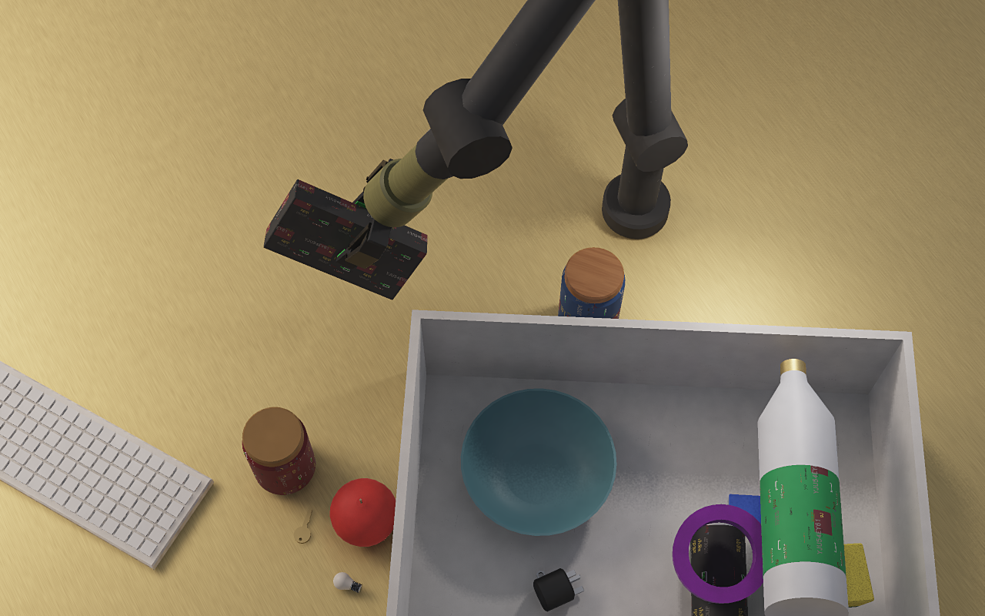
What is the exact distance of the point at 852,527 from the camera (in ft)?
5.513

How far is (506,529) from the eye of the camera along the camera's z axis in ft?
5.508

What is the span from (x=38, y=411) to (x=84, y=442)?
0.254ft

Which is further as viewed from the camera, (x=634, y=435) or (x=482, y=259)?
(x=482, y=259)

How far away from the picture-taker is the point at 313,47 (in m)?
2.015

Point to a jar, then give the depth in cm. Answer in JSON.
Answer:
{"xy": [278, 450], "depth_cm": 160.8}

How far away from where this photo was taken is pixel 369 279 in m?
1.701

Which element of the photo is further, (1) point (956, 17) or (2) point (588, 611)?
(1) point (956, 17)

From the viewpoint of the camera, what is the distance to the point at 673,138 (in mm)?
1668

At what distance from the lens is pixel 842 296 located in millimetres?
1828

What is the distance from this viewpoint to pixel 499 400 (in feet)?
5.575

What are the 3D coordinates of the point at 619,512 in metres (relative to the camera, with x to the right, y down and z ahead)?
(0.159, 0.256, 1.689)

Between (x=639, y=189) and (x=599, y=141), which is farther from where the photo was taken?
(x=599, y=141)

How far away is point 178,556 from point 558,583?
1.544 ft

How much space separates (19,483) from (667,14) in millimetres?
978

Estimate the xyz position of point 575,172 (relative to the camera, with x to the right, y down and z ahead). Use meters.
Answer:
(0.119, -0.192, 1.917)

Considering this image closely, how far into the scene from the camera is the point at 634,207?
5.996 ft

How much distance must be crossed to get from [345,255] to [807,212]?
0.678 metres
